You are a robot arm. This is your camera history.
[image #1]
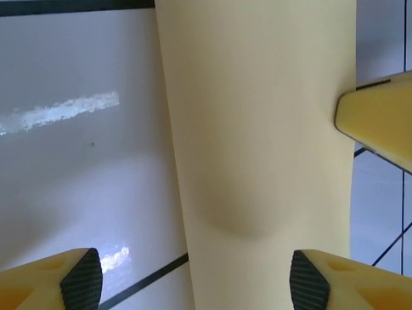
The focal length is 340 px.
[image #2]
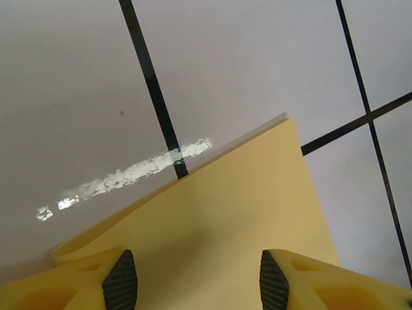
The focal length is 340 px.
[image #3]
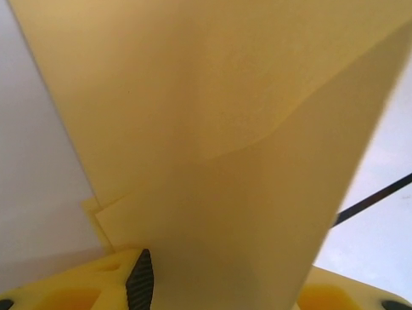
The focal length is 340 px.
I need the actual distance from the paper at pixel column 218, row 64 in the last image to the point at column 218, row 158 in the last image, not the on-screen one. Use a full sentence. Going straight from the paper at pixel column 218, row 64 in the last image to the point at column 218, row 158 in the last image covers 2.7 centimetres.
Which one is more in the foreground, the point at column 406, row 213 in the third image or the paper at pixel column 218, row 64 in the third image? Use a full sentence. Between the paper at pixel column 218, row 64 in the third image and the point at column 406, row 213 in the third image, the nearer to the camera turns out to be the paper at pixel column 218, row 64 in the third image.
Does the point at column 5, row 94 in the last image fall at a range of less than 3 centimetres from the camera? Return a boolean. False
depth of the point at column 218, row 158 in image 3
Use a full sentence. The point at column 218, row 158 in image 3 appears at a camera distance of 9.7 centimetres.
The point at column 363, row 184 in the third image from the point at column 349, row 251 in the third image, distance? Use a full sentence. The point at column 363, row 184 in the third image and the point at column 349, row 251 in the third image sit about 2.5 centimetres from each other.
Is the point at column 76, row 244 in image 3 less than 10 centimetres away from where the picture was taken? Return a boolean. True
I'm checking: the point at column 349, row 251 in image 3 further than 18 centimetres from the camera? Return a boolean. False
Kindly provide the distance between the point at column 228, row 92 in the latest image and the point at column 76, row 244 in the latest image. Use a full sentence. The distance from the point at column 228, row 92 in the latest image to the point at column 76, row 244 in the latest image is 5.8 centimetres.
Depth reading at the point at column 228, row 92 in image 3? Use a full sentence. Relative to the camera, the point at column 228, row 92 in image 3 sits at a depth of 9.7 centimetres.
